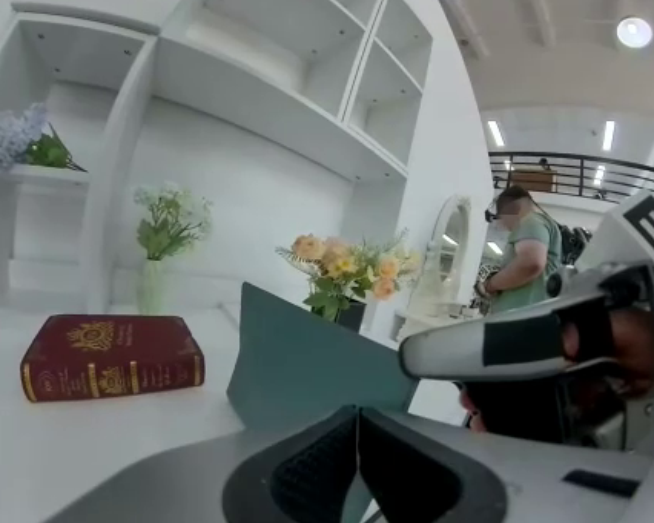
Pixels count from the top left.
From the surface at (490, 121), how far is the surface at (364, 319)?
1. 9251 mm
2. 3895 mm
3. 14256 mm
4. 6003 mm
4
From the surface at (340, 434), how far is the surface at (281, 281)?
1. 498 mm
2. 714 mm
2
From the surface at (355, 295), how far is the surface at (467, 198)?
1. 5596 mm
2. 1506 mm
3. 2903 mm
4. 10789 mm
2
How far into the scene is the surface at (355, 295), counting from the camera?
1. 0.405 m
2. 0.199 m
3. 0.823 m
1
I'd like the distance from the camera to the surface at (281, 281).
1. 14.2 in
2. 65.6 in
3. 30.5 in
3
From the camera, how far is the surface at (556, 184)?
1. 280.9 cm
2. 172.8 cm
1
